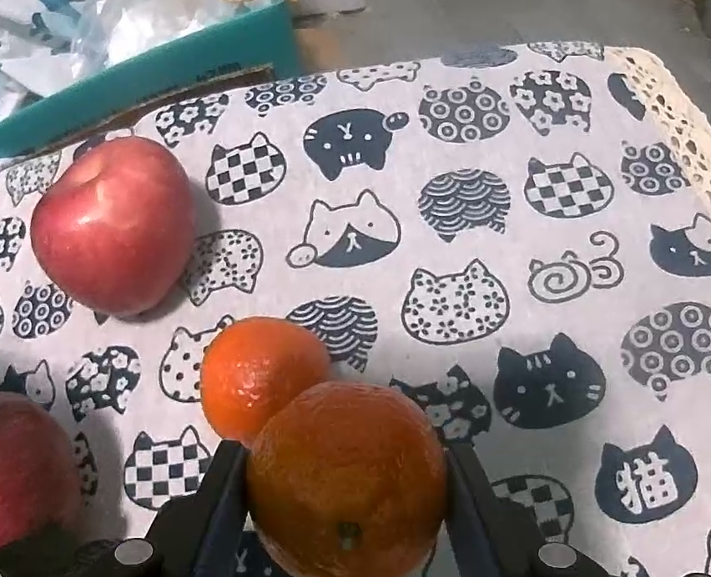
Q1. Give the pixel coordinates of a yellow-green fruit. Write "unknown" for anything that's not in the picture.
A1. unknown

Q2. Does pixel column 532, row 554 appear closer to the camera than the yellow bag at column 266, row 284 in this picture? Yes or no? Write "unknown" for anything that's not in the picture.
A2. unknown

Q3. Find the distance between the mandarin at column 259, row 378 and the camera. Round it. Write "unknown" for anything that's not in the picture.
A3. Roughly 15 cm.

Q4. Pixel column 511, row 55 is it farther from camera than the apple at column 113, row 225? Yes or no? Write "unknown" for anything that's not in the picture.
A4. Yes.

Q5. How far does pixel column 409, row 234 lie from the point of view of this shot? Round it.
A5. Roughly 22 cm.

Q6. If I'm looking through this camera, how far away is the teal box at column 132, row 73? Round it. Write "unknown" for anything that's not in the picture.
A6. Roughly 36 cm.

